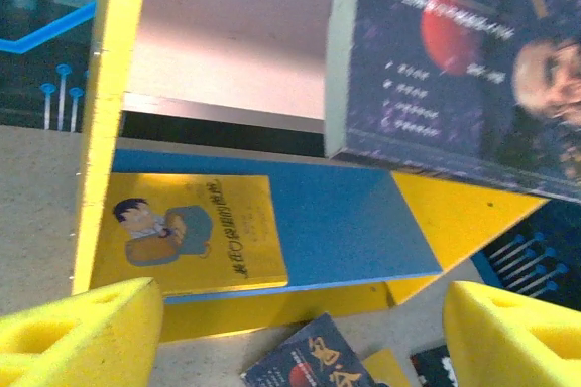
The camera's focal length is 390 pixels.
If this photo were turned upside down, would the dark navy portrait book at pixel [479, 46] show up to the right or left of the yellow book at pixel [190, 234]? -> Left.
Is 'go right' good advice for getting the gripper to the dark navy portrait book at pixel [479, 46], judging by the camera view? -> Yes.
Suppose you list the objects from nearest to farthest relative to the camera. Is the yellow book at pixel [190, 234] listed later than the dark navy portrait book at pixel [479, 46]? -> Yes.
